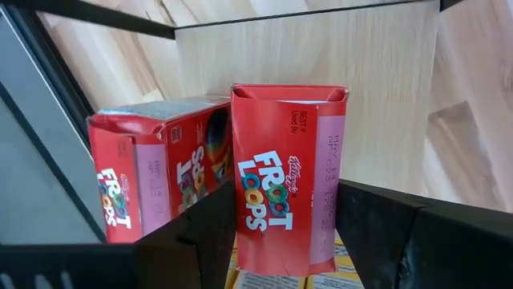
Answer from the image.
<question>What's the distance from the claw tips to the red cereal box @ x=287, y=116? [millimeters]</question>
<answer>39 millimeters away.</answer>
